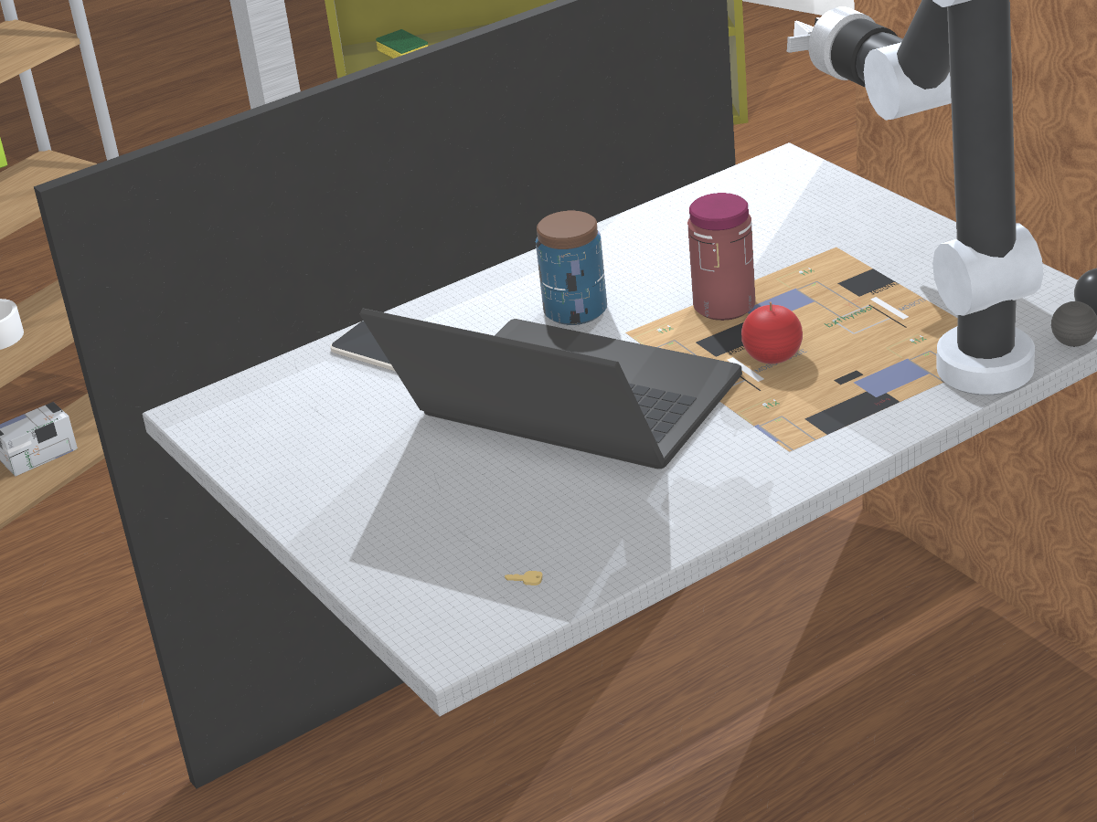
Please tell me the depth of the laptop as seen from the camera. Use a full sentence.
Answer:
The distance between the lens and the laptop is 2.08 m.
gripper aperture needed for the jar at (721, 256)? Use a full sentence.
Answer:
Width-wise, the jar at (721, 256) comes in at 0.07 m.
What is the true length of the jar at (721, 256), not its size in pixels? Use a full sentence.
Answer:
The span of the jar at (721, 256) along its longest direction is 0.15 m.
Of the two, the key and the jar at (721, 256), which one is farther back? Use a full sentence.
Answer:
Of the key and the jar at (721, 256), the one with the larger depth is the jar.
